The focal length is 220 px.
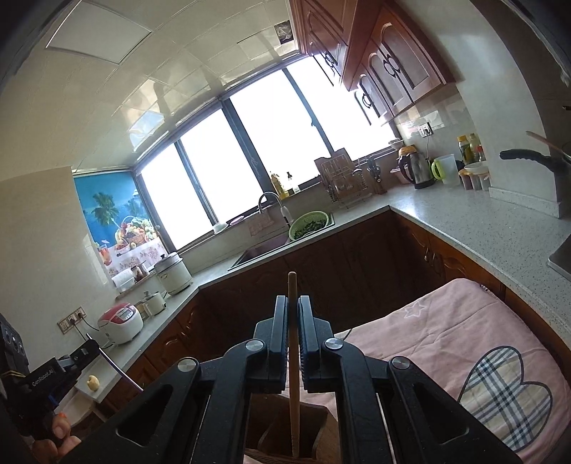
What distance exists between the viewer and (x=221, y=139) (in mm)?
1891

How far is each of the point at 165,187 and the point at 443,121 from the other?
2.590 metres

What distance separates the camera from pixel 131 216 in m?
1.814

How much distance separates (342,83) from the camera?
1306 mm

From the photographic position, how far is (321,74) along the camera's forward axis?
1591 mm

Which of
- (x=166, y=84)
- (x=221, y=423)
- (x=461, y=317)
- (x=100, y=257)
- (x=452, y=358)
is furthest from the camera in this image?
(x=100, y=257)

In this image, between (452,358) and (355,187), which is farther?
(355,187)

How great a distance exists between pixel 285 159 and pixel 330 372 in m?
2.005

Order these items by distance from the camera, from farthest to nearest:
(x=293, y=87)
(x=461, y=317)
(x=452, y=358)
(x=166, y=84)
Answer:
(x=293, y=87) → (x=166, y=84) → (x=461, y=317) → (x=452, y=358)

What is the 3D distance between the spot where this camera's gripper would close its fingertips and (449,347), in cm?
37.5

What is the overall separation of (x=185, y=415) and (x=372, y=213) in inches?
51.66

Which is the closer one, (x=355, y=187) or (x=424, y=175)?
(x=424, y=175)

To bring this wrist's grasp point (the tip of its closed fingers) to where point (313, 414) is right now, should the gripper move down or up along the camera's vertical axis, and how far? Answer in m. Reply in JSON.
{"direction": "down", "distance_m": 0.164}

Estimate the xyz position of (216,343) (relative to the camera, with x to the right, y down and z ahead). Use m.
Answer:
(-0.538, 0.729, 1.443)

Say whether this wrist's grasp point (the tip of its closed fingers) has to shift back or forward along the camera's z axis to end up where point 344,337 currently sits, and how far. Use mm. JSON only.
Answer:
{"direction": "forward", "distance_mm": 361}

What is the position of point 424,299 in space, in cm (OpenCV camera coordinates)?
(33.3, 13.5, 45.5)

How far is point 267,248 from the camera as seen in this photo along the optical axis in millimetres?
1767

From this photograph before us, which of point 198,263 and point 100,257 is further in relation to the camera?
point 198,263

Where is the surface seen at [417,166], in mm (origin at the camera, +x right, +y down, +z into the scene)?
(815, -497, 1168)

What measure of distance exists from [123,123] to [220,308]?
171.3cm

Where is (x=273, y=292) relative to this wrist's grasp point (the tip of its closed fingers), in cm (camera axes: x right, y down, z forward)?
(-11.0, 28.9, 132.4)

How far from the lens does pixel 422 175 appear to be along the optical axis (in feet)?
3.826

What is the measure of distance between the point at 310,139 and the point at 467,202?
149.4cm

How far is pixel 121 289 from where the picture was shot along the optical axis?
1347 millimetres

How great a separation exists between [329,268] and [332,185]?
2.134 feet

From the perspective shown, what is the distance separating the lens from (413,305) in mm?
461

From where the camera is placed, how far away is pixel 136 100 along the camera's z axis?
3.418ft
